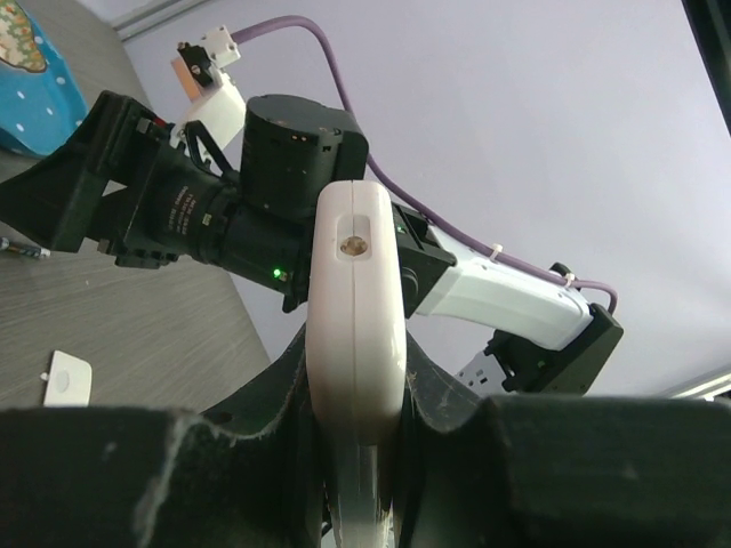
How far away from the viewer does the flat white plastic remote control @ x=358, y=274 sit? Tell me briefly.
7.8 cm.

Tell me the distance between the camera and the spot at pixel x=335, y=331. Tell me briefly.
Around 7.1 cm.

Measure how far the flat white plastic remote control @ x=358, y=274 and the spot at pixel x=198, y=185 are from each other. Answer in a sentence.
I get 24.1 cm.

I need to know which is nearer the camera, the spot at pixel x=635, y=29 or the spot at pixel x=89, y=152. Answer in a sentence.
The nearer one is the spot at pixel x=89, y=152.

